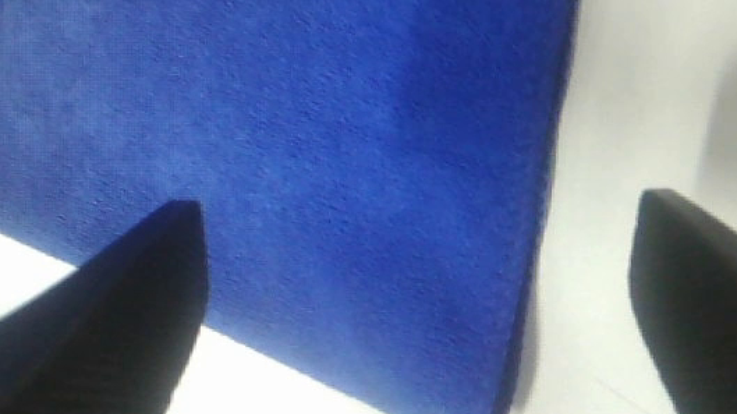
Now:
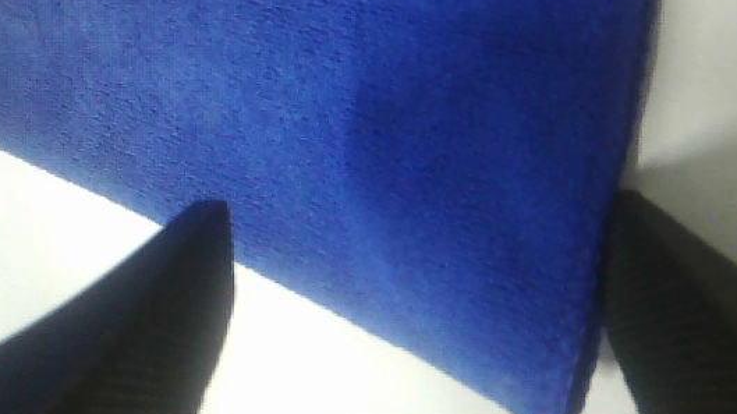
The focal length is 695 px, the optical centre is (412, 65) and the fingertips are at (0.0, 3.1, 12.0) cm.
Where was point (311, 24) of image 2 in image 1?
[297, 135]
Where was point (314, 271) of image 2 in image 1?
[282, 335]
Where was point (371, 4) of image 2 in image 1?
[348, 124]
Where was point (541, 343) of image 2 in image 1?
[468, 383]
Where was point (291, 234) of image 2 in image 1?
[264, 305]
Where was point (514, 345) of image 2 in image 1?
[448, 385]
